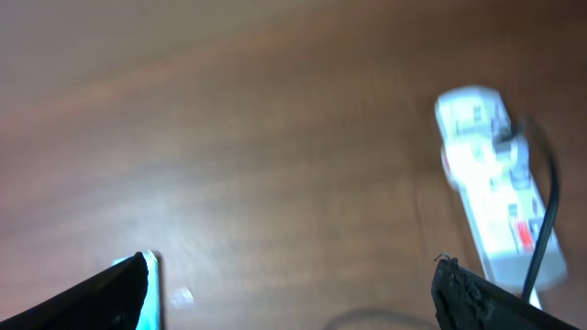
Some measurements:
Who's farther from the camera here, the spot at (211, 84) or the spot at (540, 264)? spot at (211, 84)
Who's farther from the camera here, the spot at (42, 159) or the spot at (503, 214)? spot at (42, 159)
Who's farther from the camera here, the spot at (346, 279) or the spot at (286, 167)? spot at (286, 167)
